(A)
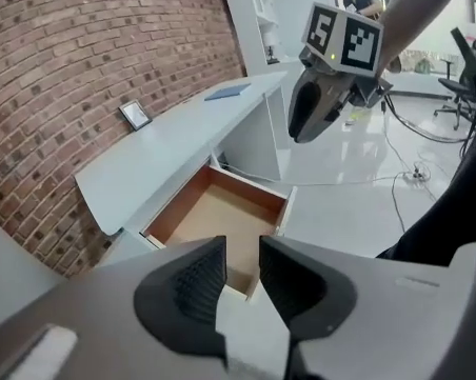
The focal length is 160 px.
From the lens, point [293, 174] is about 1.164 m away.
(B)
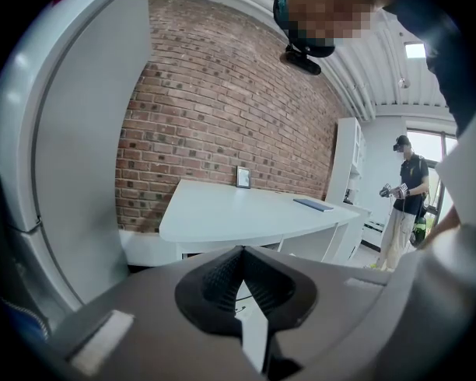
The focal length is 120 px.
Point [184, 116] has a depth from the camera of 0.590 m.
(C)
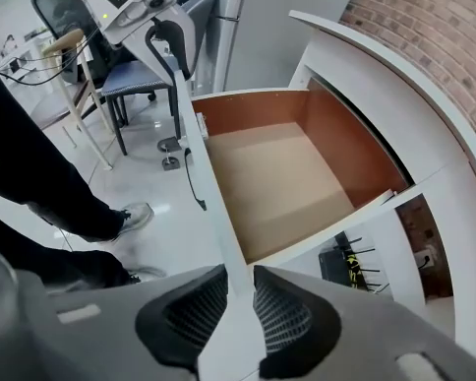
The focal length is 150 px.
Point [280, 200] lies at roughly 0.273 m from the camera.
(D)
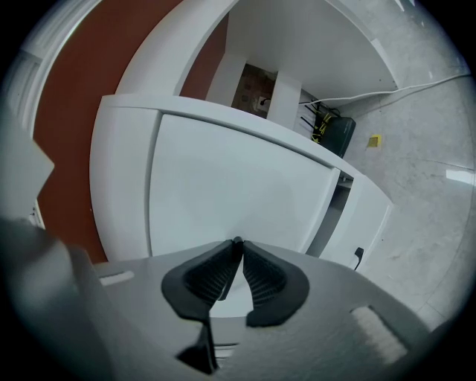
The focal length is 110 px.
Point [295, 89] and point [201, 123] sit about 0.673 m from each other.
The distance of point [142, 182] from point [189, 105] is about 0.082 m.
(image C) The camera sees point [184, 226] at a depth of 0.658 m.
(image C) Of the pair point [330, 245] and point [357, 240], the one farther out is point [330, 245].
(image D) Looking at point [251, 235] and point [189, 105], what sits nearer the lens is point [189, 105].
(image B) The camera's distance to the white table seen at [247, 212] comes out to 0.352 m.
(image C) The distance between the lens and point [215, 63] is 0.509 m.
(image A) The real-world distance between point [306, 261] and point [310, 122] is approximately 0.190 m.
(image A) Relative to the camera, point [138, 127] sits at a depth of 0.673 m.
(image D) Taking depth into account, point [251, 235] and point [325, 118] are 0.824 m apart.
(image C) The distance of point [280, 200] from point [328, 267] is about 0.688 m.
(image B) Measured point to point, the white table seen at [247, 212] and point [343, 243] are 1.557 m apart.
